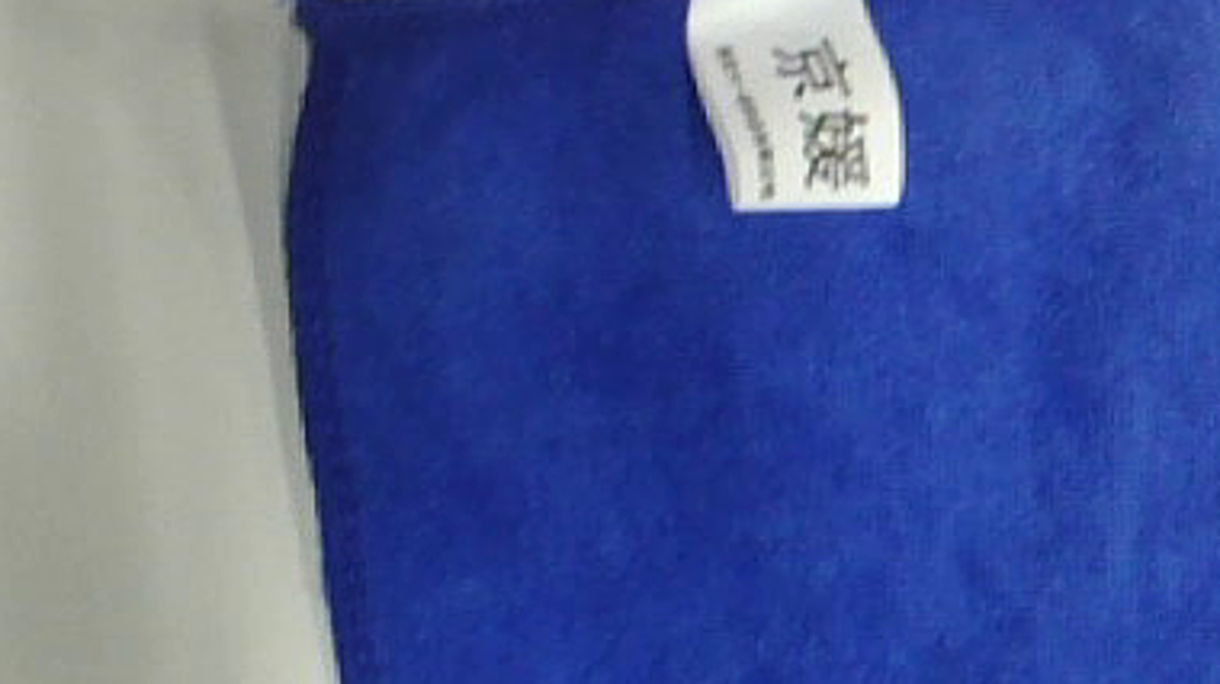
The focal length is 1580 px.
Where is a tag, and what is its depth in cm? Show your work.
Pixel: (794, 94)
Edge pixels: (706, 111), (897, 86)
Size in pixels = √((897 - 706)² + (111 - 86)²) = 193 px
Physical size ≈ 2.7 cm
Depth = focal length · physical size / size in pixels = 1580 · 2.7 / 193 = 22.1 cm
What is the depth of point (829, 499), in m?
0.234
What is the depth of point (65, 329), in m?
0.207
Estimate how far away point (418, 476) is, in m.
0.217
